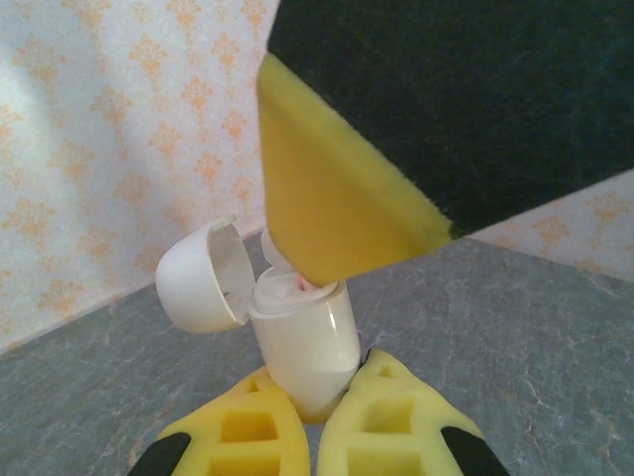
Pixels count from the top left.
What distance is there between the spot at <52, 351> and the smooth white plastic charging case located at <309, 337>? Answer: 22.7 in
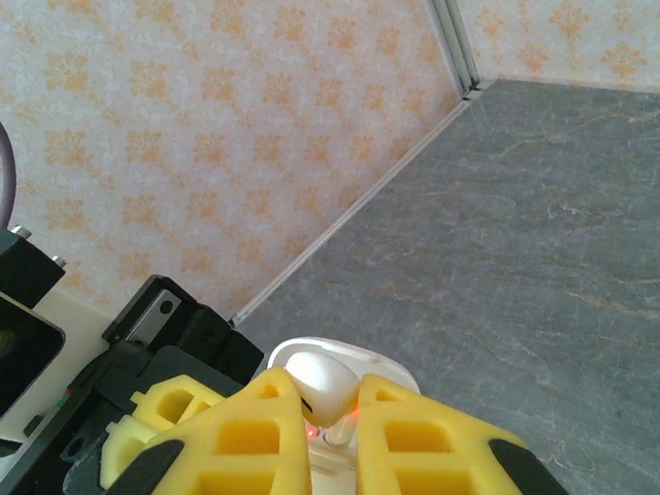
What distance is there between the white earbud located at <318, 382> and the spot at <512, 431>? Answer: 14.4 in
